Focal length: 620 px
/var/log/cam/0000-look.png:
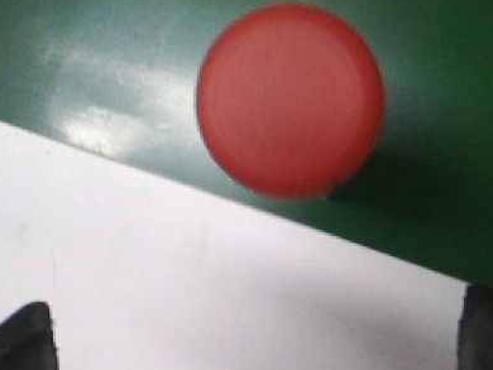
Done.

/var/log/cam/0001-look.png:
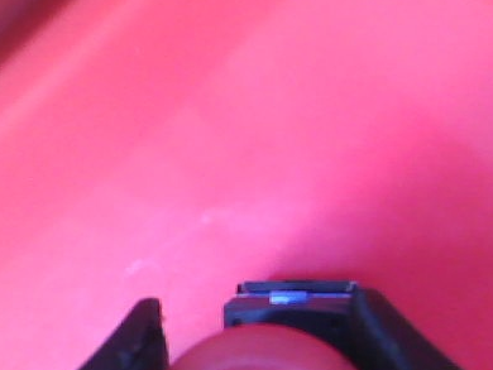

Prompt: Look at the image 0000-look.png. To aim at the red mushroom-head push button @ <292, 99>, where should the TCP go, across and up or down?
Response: right by 0.3 centimeters / up by 5.0 centimeters

